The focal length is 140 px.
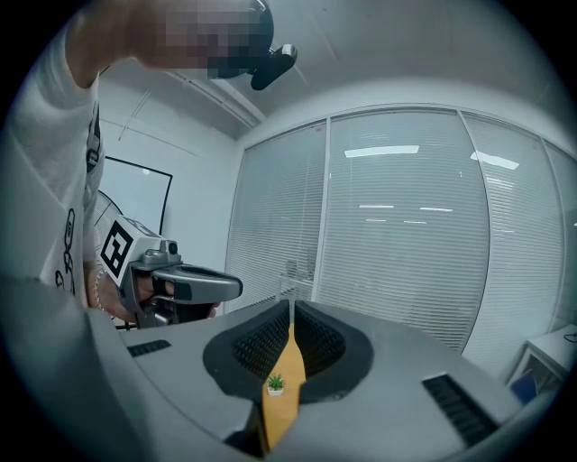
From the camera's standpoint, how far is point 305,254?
39.42 inches

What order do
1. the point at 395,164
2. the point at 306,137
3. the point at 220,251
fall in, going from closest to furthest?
the point at 395,164, the point at 306,137, the point at 220,251

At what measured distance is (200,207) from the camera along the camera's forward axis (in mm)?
1464

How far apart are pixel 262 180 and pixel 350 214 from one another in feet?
3.097

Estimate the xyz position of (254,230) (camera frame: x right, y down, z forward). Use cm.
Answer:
(-34.7, -1.0, 130.0)

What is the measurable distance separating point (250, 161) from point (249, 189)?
401 millimetres

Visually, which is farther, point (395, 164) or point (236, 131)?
point (236, 131)

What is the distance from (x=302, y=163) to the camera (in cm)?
116.1

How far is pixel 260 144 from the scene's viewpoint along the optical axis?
152.9cm

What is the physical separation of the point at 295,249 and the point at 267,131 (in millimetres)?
1496

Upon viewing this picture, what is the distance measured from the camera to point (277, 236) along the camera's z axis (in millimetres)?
1153

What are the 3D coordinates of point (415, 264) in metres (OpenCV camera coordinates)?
(0.741, 0.198, 0.630)

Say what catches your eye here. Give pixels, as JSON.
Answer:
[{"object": "tiny potted plant", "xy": [275, 384]}]

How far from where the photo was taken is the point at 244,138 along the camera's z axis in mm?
1692

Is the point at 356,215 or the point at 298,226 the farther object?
the point at 298,226

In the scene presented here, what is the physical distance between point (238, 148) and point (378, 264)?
7.007 feet

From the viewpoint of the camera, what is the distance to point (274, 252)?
1141 millimetres

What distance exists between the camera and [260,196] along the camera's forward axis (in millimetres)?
1344
